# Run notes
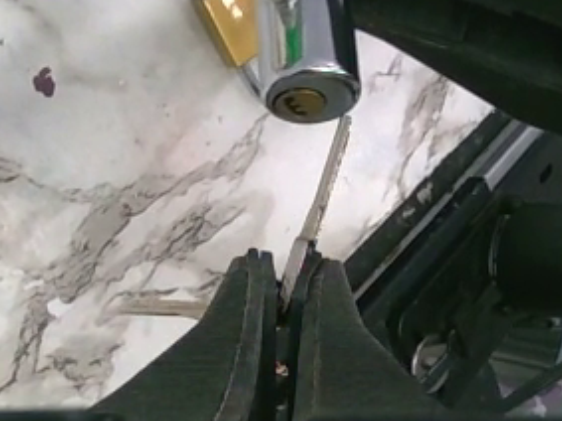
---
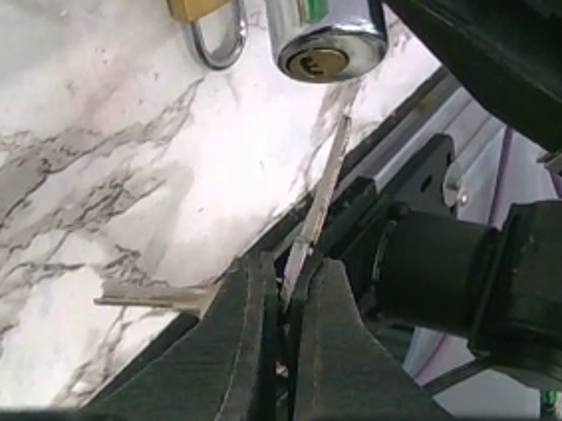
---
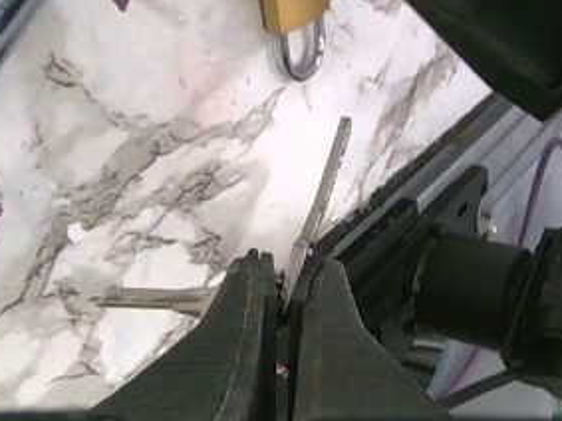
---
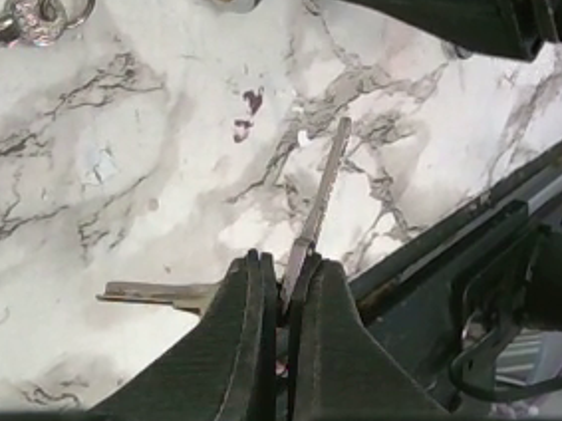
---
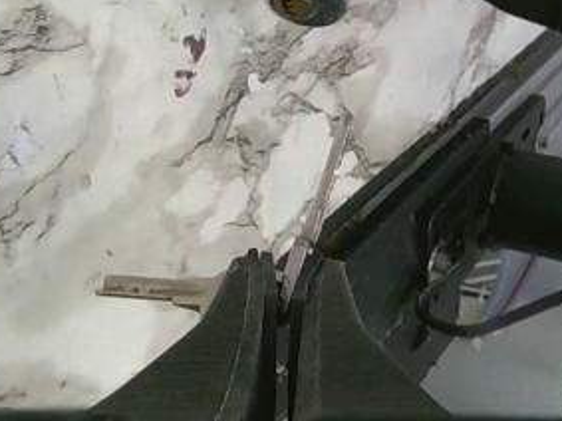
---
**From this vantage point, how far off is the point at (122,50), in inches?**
approx. 8.2 inches

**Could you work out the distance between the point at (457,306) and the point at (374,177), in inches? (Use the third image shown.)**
approx. 3.5 inches

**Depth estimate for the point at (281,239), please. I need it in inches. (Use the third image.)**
approx. 13.8 inches

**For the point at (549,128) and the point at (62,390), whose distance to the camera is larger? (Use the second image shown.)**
the point at (62,390)

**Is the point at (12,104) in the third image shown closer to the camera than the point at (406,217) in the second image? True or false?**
true

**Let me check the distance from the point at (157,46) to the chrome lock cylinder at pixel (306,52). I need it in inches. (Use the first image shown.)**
approx. 5.7 inches

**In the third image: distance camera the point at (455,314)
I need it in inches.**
approx. 17.1 inches

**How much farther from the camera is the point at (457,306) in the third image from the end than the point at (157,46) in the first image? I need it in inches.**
5.6 inches

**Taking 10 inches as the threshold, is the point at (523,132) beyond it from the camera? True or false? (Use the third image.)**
true

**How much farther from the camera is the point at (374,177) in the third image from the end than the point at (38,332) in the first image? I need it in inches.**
5.6 inches

